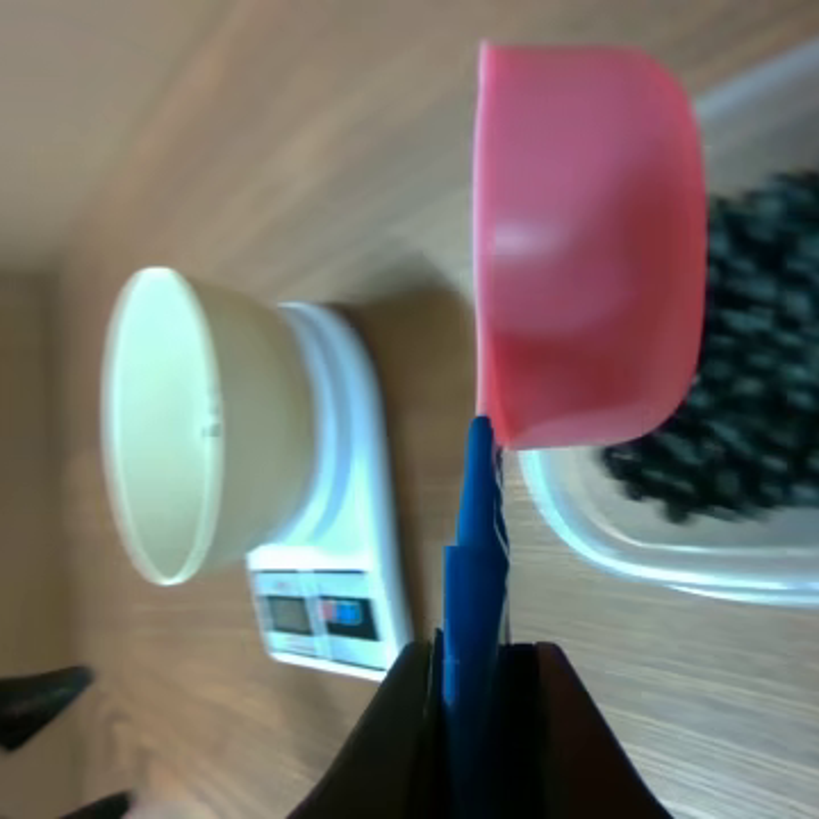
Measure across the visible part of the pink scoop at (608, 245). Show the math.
True size ≈ 3.9 cm
Edge pixels: (474, 245), (704, 245)
Apparent size = 704 - 474 = 230 px
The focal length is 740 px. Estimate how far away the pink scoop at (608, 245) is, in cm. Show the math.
Depth = focal length * true size / apparent size = 740 * 3.9 / 230 = 12.5 cm
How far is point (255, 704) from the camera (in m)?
0.557
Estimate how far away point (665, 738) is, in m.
0.279
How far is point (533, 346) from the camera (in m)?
0.123
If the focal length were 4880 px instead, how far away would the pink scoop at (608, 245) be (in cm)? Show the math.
Depth = focal length * true size / apparent size = 4880 * 3.9 / 230 = 82.7 cm
